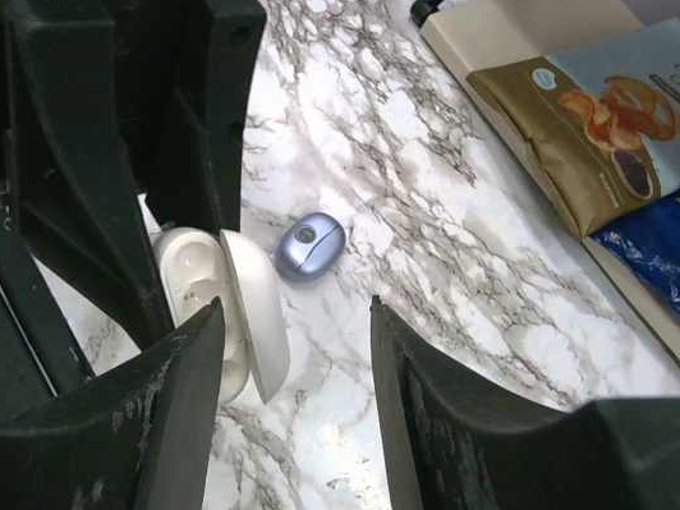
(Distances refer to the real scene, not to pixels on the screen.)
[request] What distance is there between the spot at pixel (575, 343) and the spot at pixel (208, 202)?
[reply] 16 inches
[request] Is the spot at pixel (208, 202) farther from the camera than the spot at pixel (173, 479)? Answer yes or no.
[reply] Yes
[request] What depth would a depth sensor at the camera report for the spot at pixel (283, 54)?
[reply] 20 inches
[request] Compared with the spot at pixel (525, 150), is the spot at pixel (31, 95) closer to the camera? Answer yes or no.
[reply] Yes
